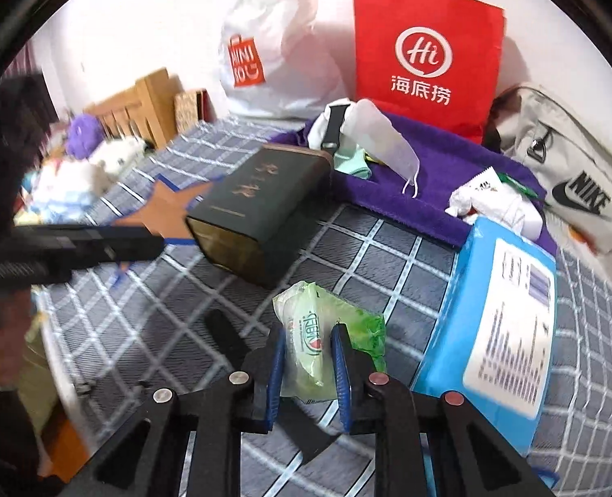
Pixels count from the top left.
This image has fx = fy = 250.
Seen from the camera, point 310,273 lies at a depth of 20.7 centimetres.
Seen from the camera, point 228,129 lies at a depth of 41.2 centimetres.
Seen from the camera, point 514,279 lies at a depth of 12.3 centimetres.
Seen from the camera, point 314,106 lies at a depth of 38.0 centimetres.
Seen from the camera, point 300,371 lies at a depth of 9.4 centimetres.
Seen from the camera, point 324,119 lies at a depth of 29.0 centimetres.
